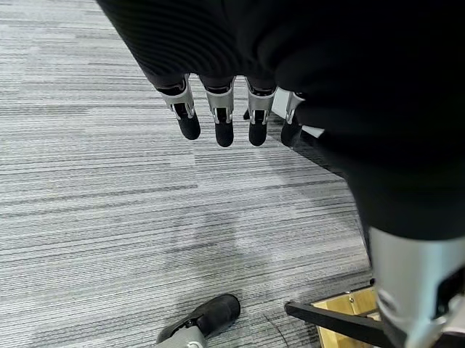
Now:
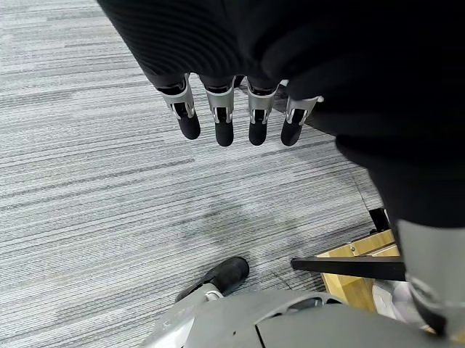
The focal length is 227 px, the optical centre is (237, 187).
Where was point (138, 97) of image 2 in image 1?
[152, 119]
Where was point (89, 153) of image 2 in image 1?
[95, 169]
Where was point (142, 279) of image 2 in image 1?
[127, 308]
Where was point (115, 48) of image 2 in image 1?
[137, 71]
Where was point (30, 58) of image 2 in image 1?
[53, 71]
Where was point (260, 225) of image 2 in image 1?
[256, 262]
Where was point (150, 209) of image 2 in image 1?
[146, 232]
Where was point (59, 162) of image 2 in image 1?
[63, 174]
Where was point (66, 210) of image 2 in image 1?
[61, 225]
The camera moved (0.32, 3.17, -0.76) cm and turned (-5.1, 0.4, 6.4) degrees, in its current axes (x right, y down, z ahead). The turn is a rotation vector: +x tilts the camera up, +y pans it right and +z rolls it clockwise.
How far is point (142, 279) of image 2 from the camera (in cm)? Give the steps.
Same point in image 1: (127, 308)
Lens distortion: small
Without the rotation = (127, 308) rotated by (5.1, -0.4, -6.4) degrees = (142, 294)
Parallax in y = 294 - 279 = 15 px
Pixels from centre = 294 - 187 = 107 px
Depth = (focal length * move down - pixels from centre * move ahead) / parallax = (227 * 3.17 - 107 * (-0.76)) / 15 = (719.59 - (-81.32)) / 15 = 800.91 / 15 = 53.4 cm
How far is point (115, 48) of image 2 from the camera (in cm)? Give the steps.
Same point in image 1: (137, 71)
Lens distortion: small
Without the rotation = (137, 71) rotated by (5.1, -0.4, -6.4) degrees = (116, 57)
Parallax in y = 57 - 48 = 9 px, too small to triangulate
Depth: about 72.0 cm
